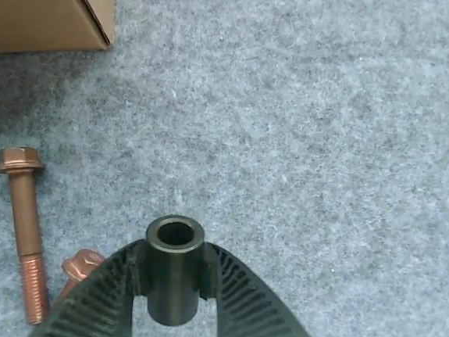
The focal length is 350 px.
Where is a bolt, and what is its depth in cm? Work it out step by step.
Position in the image: (23, 227)
Edges: (13, 147), (48, 305)
Apparent span = √((48 − 13)² + (305 − 147)²) = 162 px
Actual span ≈ 6.8 cm
Distance from the camera = focal length × actual span ÷ apparent span = 350 × 6.8 ÷ 162 = 14.7 cm
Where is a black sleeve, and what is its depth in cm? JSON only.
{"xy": [172, 274], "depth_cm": 11.1}
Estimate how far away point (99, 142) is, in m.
0.159
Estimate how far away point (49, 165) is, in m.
0.158
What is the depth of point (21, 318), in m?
0.153
